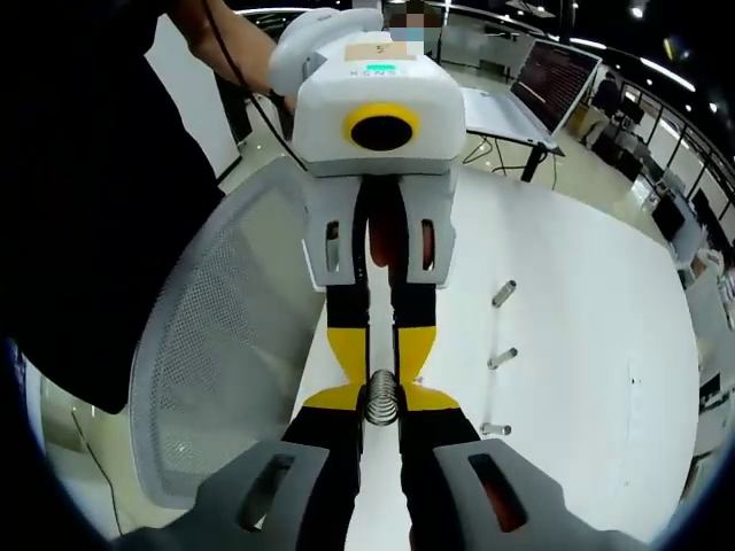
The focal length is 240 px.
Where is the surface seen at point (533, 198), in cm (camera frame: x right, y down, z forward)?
(36.7, -19.4, 46.0)

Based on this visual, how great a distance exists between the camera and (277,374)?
331 mm

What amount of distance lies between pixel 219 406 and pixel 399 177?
0.311 meters

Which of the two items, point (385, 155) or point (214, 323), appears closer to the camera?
point (385, 155)

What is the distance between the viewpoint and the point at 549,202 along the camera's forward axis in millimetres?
456

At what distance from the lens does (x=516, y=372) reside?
0.885 ft

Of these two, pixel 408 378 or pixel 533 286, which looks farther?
pixel 533 286

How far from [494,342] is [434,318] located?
0.225 meters

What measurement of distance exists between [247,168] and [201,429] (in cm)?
233.7

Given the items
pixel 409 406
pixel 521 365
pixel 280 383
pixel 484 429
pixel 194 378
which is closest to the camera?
pixel 409 406

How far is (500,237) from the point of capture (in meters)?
0.392

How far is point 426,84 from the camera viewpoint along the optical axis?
0.193 ft

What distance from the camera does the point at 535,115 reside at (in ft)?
1.183

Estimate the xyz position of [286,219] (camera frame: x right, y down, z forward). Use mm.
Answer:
(-121, -82, 305)

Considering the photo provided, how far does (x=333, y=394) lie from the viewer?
0.313ft

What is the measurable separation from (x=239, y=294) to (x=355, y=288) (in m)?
0.211

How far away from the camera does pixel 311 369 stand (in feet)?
0.924
